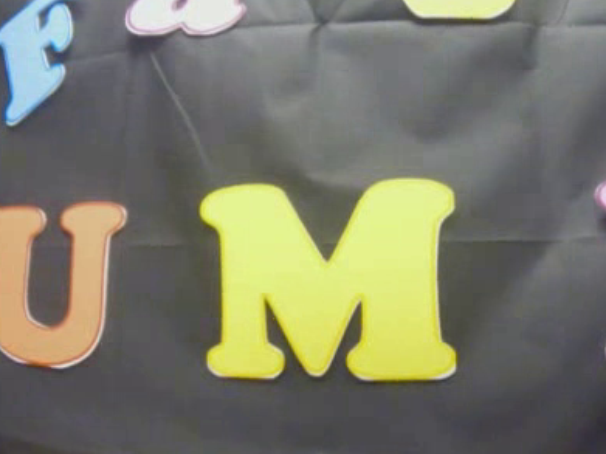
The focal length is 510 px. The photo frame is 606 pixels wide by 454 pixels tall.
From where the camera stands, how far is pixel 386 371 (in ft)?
2.19

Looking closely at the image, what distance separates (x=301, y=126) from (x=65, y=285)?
489 mm

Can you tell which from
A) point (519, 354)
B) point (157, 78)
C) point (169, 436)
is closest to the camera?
point (519, 354)

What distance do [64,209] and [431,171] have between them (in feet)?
2.00

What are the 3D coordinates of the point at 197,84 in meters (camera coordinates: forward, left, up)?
(0.814, 0.177, 0.273)

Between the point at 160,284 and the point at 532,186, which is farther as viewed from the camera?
the point at 160,284

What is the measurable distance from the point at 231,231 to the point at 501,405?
47.9cm

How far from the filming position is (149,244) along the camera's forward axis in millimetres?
787

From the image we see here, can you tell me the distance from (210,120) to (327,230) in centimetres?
28.3

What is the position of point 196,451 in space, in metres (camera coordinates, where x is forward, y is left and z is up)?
(0.704, 0.174, -0.382)

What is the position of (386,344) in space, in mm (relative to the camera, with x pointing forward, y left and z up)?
(673, -114, -180)

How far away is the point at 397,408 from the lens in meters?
0.65

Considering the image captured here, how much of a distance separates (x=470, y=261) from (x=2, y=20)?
3.570ft

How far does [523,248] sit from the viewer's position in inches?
25.66

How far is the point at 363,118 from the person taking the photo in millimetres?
739

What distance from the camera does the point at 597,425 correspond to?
1.894 feet

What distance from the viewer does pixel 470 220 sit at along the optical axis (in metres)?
0.68

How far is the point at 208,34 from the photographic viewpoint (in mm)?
831

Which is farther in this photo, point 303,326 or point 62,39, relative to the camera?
point 62,39

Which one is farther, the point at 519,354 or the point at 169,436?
the point at 169,436

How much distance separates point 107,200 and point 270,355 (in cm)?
39.7

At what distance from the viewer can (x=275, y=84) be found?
2.561 feet

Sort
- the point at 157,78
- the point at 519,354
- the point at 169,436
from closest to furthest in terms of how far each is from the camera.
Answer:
the point at 519,354 → the point at 169,436 → the point at 157,78
